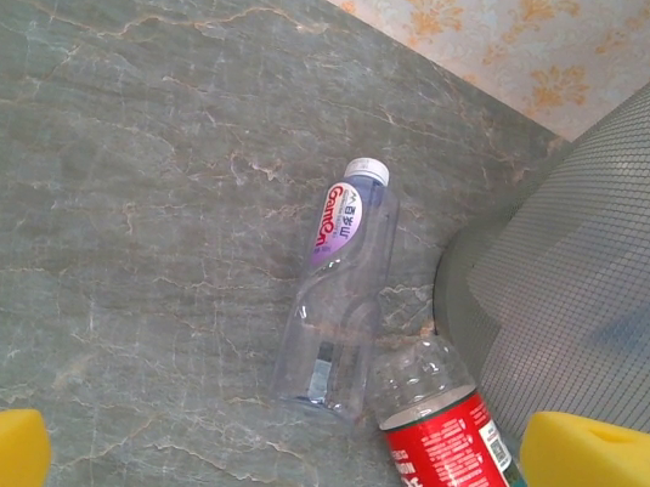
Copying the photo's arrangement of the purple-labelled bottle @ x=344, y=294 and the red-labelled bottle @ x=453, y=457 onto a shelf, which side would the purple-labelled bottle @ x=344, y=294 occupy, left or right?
left
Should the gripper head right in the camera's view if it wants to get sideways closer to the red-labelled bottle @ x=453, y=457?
yes
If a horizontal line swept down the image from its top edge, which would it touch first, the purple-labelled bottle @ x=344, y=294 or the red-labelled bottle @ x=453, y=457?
the purple-labelled bottle
